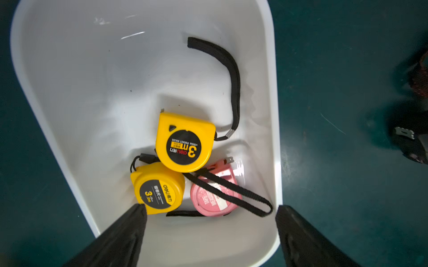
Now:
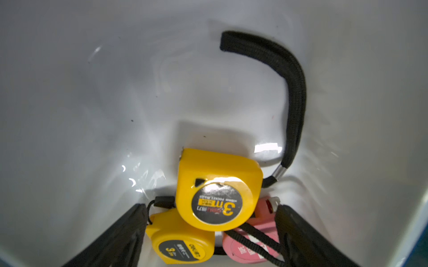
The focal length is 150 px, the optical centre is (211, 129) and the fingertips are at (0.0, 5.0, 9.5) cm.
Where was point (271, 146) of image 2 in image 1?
[224, 116]
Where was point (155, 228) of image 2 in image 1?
[138, 172]
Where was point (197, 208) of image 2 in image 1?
[170, 150]
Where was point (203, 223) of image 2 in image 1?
[174, 164]
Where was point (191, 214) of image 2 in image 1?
[166, 155]
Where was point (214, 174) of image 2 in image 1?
[182, 122]
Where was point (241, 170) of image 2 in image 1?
[201, 122]
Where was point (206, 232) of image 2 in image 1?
[176, 173]
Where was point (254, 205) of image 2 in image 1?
[210, 149]
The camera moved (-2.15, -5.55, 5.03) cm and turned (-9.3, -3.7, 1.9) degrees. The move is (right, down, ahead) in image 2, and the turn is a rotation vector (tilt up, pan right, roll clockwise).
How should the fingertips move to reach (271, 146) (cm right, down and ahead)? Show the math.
Same point in image 1: (224, 116)
Lens distortion: small
Without the rotation = (224, 116) rotated by (9.3, 3.7, -1.9) degrees = (233, 90)
Disparity in y = 90 - 146 = -56 px
Pixels from centre = 90 - 129 = -39 px
Depth = (focal length * move down - pixels from centre * move ahead) / disparity = (150 * (-5.55) - (-39) * 5.03) / (-56) = (-832.5 - (-196.17)) / (-56) = -636.33 / (-56) = 11.4 cm
Right of the camera = (x - centre x) * depth / focal length = (271 - 211) * 11.4 / 150 = 4.6 cm
Down from the camera = (y - centre y) * depth / focal length = (146 - 129) * 11.4 / 150 = 1.3 cm
Offset = (right, down, depth) - fingertips = (4.6, 1.3, 11.4) - (0.0, 5.0, 9.5) = (4.6, -3.7, 1.9) cm
Would the fingertips close on that exact spot? no
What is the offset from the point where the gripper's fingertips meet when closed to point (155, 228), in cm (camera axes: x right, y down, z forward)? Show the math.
Same point in image 1: (138, 172)
Lens distortion: small
Without the rotation = (138, 172) rotated by (9.3, 3.7, -1.9) degrees = (153, 148)
Disparity in y = 148 - 228 = -80 px
Pixels from centre = 148 - 129 = 19 px
Depth = (focal length * move down - pixels from centre * move ahead) / disparity = (150 * (-5.55) - 19 * 5.03) / (-80) = (-832.5 - 95.57) / (-80) = -928.07 / (-80) = 11.6 cm
Right of the camera: about -4.4 cm
Down from the camera: about 7.2 cm
Offset = (right, down, depth) - fingertips = (-4.4, 7.2, 11.6) - (0.0, 5.0, 9.5) = (-4.4, 2.2, 2.1) cm
Would the fingertips close on that exact spot? no
